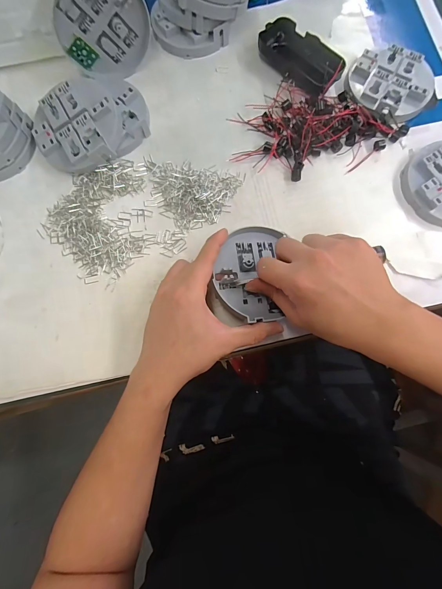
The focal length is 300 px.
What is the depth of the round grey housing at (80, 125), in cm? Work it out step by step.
Edge pixels: (75, 79), (75, 174)
Actual size: about 11.0 cm
Size in pixels = 174 - 79 = 95 px
Depth = focal length * actual size / size in pixels = 300 * 11.0 / 95 = 34.7 cm
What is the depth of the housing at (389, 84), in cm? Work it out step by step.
Edge pixels: (357, 58), (430, 103)
Actual size: about 10.6 cm
Size in pixels = sqrt((430 - 357)^2 + (103 - 58)^2) = 86 px
Depth = focal length * actual size / size in pixels = 300 * 10.6 / 86 = 37.0 cm
